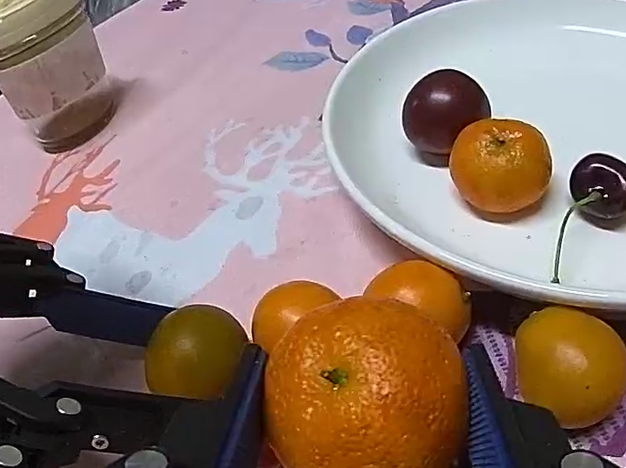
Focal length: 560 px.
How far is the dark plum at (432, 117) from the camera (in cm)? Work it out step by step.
Real size ≈ 4.1 cm
Edge pixels: (409, 140), (473, 80)
Apparent size = √((473 - 409)² + (140 - 80)²) = 88 px
Depth = focal length · real size / apparent size = 560 · 4.1 / 88 = 26.1 cm
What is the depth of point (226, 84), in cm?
37.4
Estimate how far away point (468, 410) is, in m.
0.107
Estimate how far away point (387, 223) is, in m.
0.202
